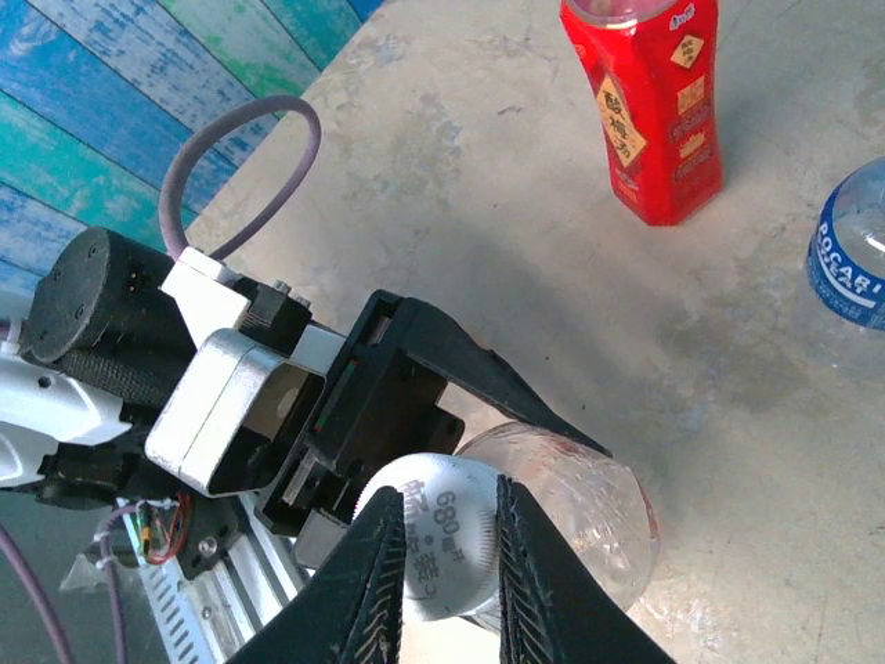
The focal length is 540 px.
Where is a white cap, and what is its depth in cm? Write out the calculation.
Location: (450, 491)
Endpoints: (427, 454), (427, 620)
Span in the image = 620 - 454 = 166 px
Physical span ≈ 3.2 cm
Depth = focal length · physical span / span in the image = 540 · 3.2 / 166 = 10.4 cm
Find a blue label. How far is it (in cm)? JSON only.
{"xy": [852, 291], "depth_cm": 22.1}
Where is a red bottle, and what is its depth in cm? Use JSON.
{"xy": [646, 51], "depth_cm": 23.9}
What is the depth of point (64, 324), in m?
0.199
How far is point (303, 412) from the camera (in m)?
0.196
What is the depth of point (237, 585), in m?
0.429
